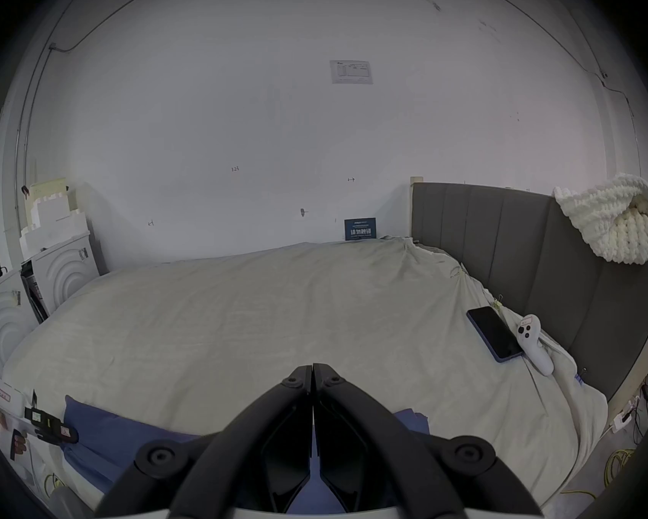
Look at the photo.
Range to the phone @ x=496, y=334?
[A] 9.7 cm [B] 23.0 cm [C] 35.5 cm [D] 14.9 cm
C
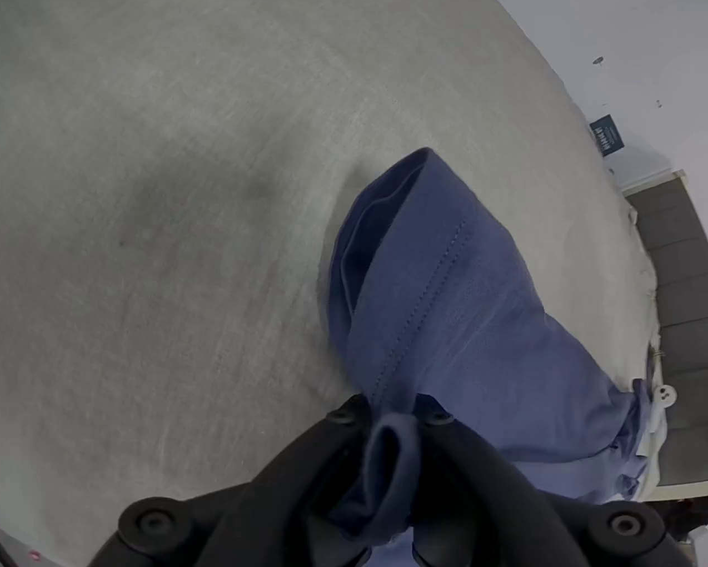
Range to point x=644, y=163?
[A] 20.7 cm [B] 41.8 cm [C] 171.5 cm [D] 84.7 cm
D
